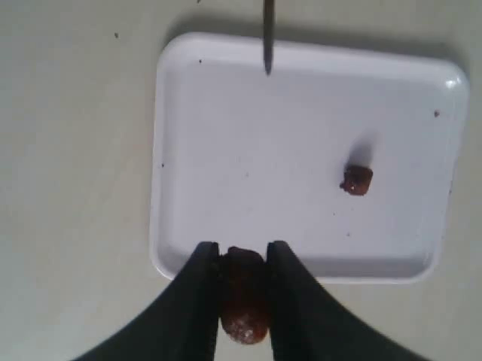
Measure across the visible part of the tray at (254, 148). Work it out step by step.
Physical span ≈ 26.5 cm
Opposite edges: (153, 153), (452, 170)
Apparent span = √((452 - 153)² + (170 - 153)²) = 299 px
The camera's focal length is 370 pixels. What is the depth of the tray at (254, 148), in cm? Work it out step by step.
Depth = focal length · physical span / apparent span = 370 · 26.5 / 299 = 32.8 cm
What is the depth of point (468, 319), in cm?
37.9
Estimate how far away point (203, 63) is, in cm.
28.6
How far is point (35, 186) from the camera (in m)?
0.283
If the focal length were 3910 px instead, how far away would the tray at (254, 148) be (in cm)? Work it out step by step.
Depth = focal length · physical span / apparent span = 3910 · 26.5 / 299 = 346.5 cm
